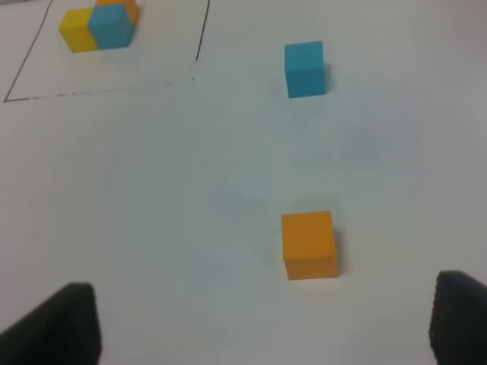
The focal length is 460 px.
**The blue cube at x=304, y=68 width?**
4.0 cm

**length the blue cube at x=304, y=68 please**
5.6 cm

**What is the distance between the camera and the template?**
59.5 cm

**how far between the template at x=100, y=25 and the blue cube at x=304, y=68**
29.0 cm

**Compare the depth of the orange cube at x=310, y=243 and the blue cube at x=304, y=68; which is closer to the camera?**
the orange cube

